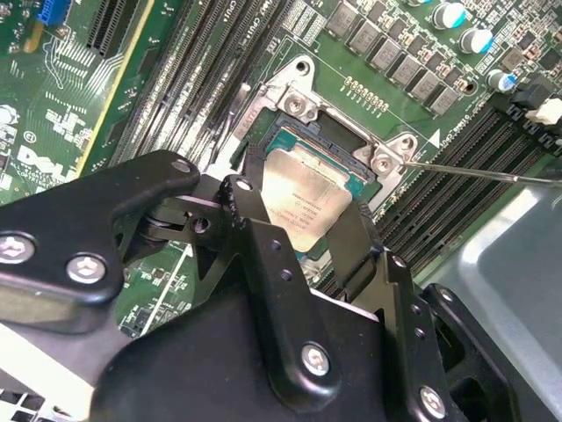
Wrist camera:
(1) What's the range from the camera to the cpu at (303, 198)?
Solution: 151 millimetres.
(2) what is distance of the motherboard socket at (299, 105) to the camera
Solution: 140 millimetres.
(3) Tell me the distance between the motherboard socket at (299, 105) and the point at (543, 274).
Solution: 123 millimetres.
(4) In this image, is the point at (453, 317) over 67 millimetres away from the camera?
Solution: Yes.
